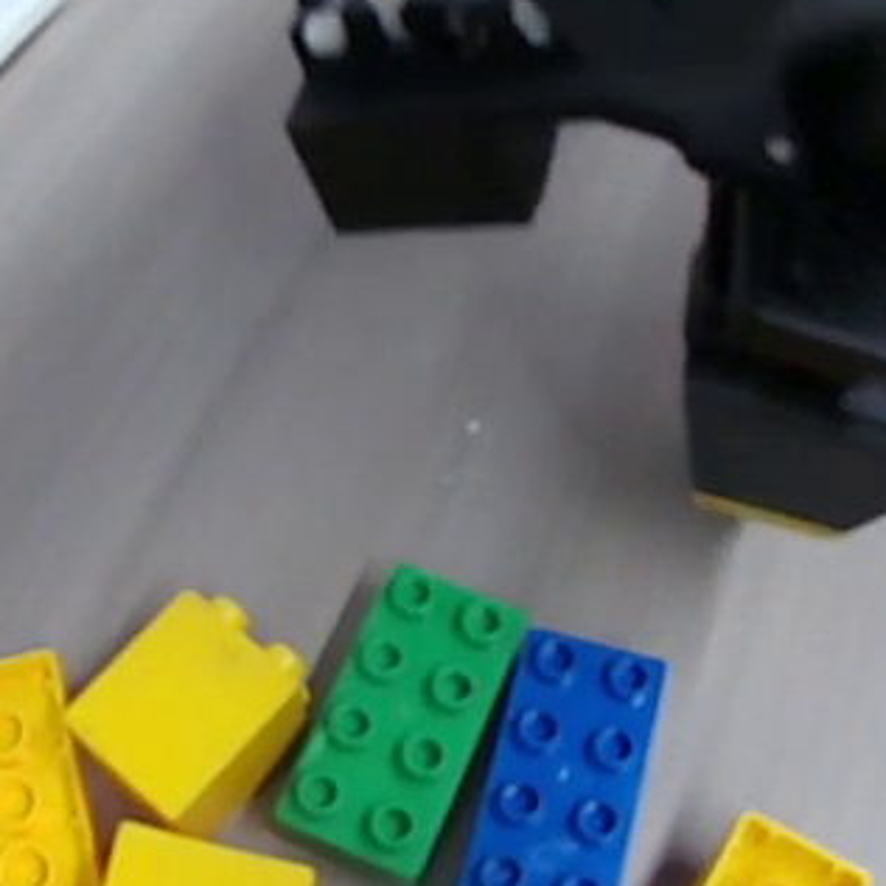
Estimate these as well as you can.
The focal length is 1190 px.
Working rightmost-first in the camera view, which should be grasped before the other, the green brick located at (407, 713) or the blue brick located at (553, 820)? Return JSON.
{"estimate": "the blue brick"}
To move the green brick located at (407, 713) onto the spot of the blue brick located at (553, 820) by the shortest path, which way does it go in the image, right or left? Return JSON.
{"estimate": "right"}
